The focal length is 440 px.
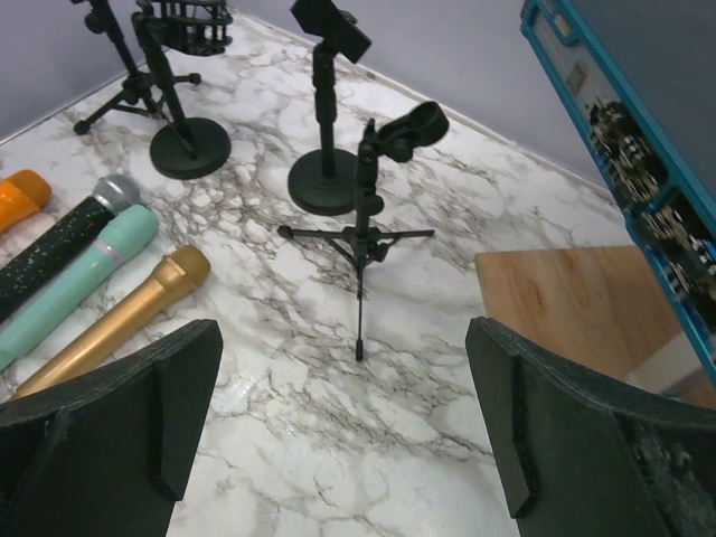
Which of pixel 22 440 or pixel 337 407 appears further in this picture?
pixel 337 407

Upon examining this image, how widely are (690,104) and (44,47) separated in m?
0.80

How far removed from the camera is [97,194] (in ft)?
1.69

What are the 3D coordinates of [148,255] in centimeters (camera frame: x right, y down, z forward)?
(-25.5, -1.8, 52.3)

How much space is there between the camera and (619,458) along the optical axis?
0.207ft

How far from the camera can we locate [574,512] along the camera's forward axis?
0.08 metres

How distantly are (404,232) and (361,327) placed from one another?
120 mm

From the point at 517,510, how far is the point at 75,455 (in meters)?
0.10

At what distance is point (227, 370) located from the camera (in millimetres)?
454

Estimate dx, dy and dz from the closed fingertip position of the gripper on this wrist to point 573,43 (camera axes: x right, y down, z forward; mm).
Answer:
(138, -161, 121)

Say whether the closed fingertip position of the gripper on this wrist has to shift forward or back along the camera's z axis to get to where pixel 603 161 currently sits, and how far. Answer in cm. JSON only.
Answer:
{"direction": "forward", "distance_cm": 8.5}

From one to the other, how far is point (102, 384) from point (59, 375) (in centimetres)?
41.5

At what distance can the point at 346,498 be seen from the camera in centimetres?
39.5

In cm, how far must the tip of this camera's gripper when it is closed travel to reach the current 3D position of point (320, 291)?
35.9

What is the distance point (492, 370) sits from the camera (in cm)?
12.2

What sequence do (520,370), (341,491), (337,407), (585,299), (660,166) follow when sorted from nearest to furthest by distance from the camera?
(520,370)
(660,166)
(341,491)
(337,407)
(585,299)

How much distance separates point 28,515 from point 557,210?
0.61 metres

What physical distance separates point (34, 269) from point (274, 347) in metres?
0.28

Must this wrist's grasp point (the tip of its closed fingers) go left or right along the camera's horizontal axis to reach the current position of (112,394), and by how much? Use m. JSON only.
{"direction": "left", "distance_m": 0.042}

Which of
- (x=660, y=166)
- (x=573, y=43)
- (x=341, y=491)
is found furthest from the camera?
(x=341, y=491)

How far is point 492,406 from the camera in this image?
123 mm

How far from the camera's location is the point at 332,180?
57.2cm

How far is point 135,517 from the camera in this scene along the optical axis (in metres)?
0.09

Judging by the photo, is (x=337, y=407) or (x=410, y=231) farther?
(x=410, y=231)

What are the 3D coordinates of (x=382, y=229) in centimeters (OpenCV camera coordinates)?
(2.6, -5.1, 55.3)

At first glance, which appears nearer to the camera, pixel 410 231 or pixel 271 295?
pixel 271 295

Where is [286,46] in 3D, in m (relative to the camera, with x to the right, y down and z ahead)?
(-0.128, -0.388, 0.754)
